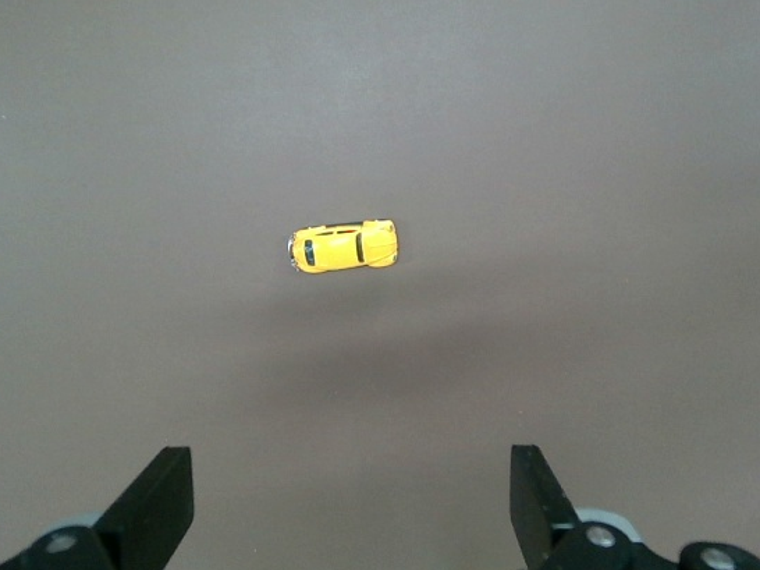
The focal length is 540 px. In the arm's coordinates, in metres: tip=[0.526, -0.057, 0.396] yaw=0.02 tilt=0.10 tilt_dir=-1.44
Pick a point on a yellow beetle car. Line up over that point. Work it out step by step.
Yellow beetle car: pixel (341, 245)
Where the gripper would land: (372, 241)
Error right in the picture ≈ -0.029 m
Error up in the picture ≈ -0.003 m
Picture right, in the arm's axes = (cos(yaw), sin(yaw)) = (cos(0.02), sin(0.02)) = (1.000, 0.020)
Picture up, in the arm's axes = (-sin(yaw), cos(yaw)) = (-0.020, 1.000)
Move = error right * picture right + error up * picture up = -0.029 * (1.000, 0.020) + (-0.003) * (-0.020, 1.000) = (-0.029, -0.004) m
New position = tip + move = (0.526, -0.057) + (-0.029, -0.004) = (0.497, -0.061) m
Length of the move = sqrt((-0.029)^2 + (-0.004)^2) = 0.029 m
Lined up already (within 0.02 m)? 0.029 >= 0.02, so no
